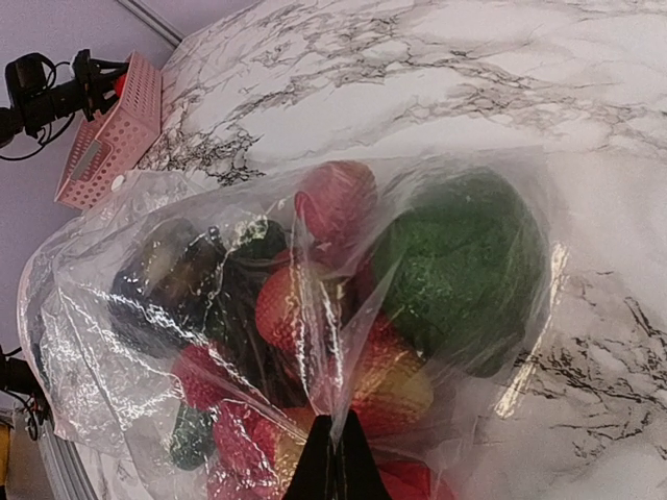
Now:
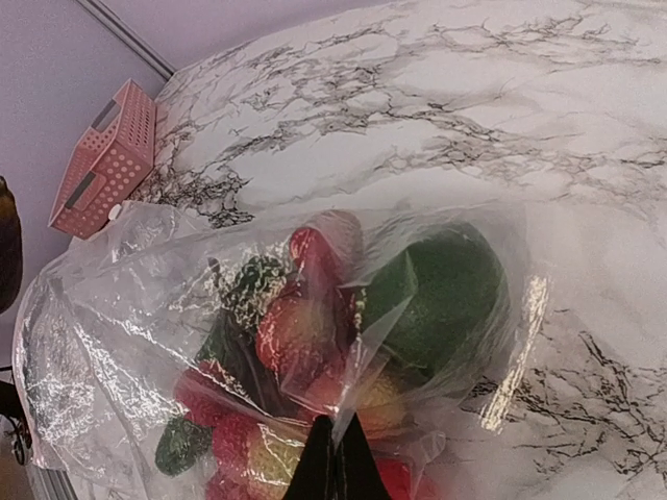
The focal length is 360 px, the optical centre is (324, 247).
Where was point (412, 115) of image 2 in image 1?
[433, 63]
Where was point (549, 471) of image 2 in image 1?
[589, 455]
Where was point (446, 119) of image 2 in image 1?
[471, 66]
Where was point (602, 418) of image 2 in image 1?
[648, 396]
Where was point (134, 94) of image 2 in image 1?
[142, 61]
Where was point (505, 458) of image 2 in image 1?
[542, 440]
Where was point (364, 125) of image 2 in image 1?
[382, 75]
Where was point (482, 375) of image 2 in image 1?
[517, 344]
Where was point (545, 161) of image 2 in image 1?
[581, 111]
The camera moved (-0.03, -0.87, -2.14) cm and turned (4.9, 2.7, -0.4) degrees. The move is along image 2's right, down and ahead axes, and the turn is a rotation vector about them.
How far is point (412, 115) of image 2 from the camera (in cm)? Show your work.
In image 1: (433, 63)
Lens distortion: too large to triangulate
Estimated depth ≈ 26.3 cm
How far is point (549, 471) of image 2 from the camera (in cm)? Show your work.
In image 1: (589, 455)
Lens distortion: too large to triangulate
Estimated depth ≈ 12.1 cm
